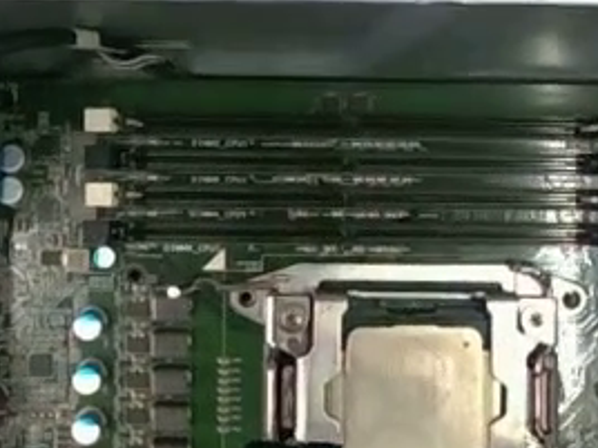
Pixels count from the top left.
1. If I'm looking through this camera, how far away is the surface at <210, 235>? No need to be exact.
Depth: 25 cm.
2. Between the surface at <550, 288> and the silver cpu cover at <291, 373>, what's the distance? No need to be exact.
Just about 8 cm.
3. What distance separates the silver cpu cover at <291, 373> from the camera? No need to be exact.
25 cm or so.
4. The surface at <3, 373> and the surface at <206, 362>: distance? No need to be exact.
Approximately 6 cm.
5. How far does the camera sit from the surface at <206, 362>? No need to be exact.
Roughly 26 cm.
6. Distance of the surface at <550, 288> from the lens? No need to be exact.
Roughly 26 cm.
